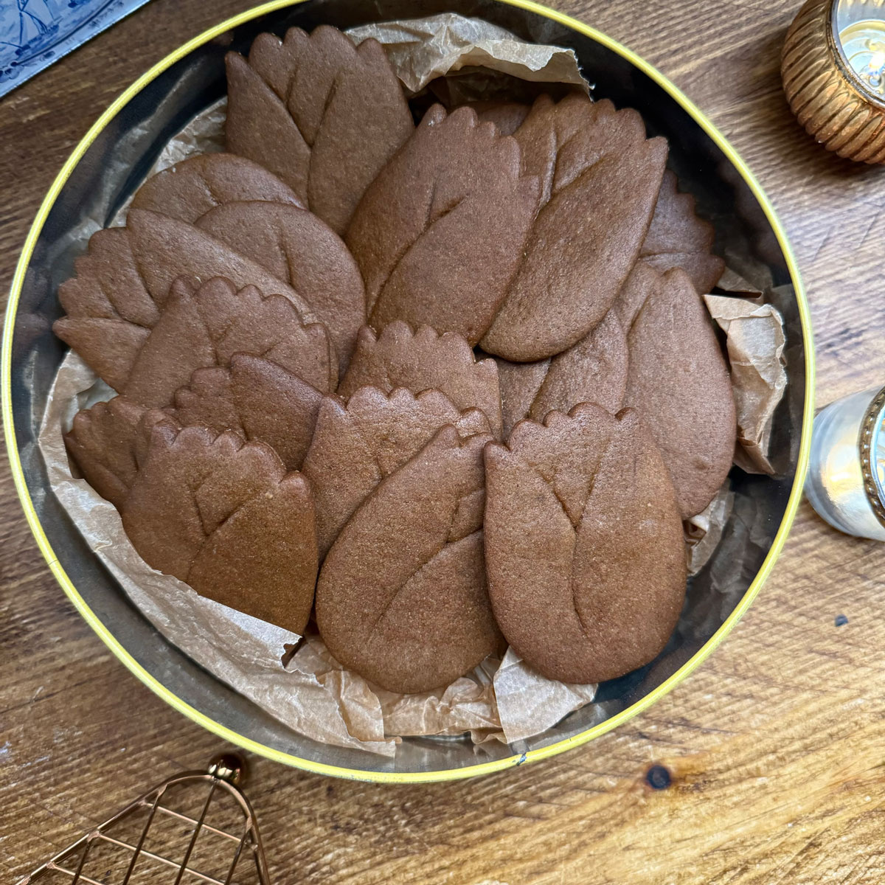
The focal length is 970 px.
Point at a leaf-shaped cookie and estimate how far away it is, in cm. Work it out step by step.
Location: (582, 544)
Endpoints: (571, 411), (596, 680)
Size in the image = √((596 − 571)² + (680 − 411)²) = 270 px
Physical size ≈ 8.0 cm
Distance from the camera = focal length × physical size / size in the image = 970 × 8.0 / 270 = 28.7 cm
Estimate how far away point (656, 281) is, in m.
0.30
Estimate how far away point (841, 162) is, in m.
0.33
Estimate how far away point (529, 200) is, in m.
0.30
